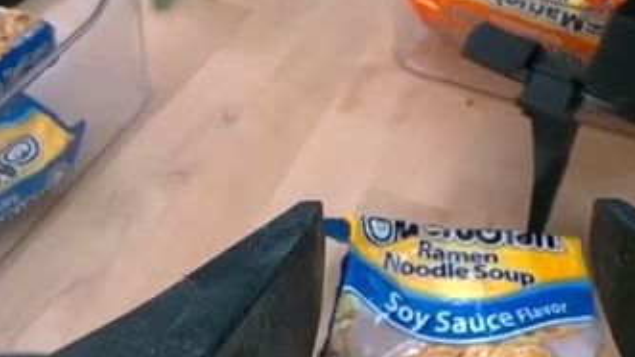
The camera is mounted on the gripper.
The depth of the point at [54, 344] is 11.4 in.
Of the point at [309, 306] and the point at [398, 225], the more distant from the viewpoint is the point at [398, 225].
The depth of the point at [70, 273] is 12.4 in.
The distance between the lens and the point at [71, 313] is 11.8 in.
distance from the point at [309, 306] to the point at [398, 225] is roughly 7.6 in
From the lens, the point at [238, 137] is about 14.7 in away.
